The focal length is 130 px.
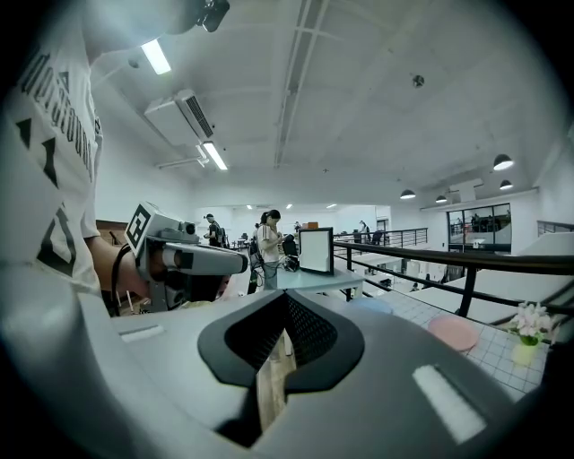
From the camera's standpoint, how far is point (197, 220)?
4279 millimetres

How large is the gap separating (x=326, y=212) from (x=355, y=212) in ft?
4.133

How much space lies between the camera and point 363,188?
4435 mm

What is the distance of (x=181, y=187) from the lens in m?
3.409

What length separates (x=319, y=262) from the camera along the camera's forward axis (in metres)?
1.252

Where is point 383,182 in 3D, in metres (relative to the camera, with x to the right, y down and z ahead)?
(3.650, -1.587, 4.445)

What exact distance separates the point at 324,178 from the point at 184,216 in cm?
469.4

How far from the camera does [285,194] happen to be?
4308 mm

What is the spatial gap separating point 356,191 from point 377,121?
2.484 meters

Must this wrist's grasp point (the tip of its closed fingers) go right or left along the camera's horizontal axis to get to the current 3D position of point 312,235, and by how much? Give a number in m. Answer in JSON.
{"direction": "right", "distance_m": 0.255}

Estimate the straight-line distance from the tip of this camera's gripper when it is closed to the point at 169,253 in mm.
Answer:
141

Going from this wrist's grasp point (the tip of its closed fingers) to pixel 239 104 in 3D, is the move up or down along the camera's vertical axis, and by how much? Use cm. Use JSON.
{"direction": "up", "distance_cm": 212.2}

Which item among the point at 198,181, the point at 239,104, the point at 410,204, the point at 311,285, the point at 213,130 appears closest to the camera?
the point at 311,285

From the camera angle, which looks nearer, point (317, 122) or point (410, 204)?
point (317, 122)

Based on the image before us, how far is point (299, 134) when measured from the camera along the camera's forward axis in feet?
9.509

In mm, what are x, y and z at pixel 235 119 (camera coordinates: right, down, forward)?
(-1024, -2025, 2148)

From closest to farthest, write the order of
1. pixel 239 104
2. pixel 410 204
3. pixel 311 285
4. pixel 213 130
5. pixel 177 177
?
pixel 311 285 → pixel 239 104 → pixel 213 130 → pixel 177 177 → pixel 410 204

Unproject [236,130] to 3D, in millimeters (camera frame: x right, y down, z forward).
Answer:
(-1104, -1993, 2447)

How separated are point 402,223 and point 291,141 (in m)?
5.642

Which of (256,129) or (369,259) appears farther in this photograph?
(369,259)

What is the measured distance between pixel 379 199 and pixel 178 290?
5.728 metres

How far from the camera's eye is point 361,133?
273.8 centimetres

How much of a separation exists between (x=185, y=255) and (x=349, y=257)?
1.894 meters

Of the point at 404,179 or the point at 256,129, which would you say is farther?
the point at 404,179

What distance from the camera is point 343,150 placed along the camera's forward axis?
3.510 m

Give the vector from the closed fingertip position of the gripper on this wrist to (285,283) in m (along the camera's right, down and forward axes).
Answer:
(-0.015, 0.479, 1.032)

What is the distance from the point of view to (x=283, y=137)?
286.9 cm
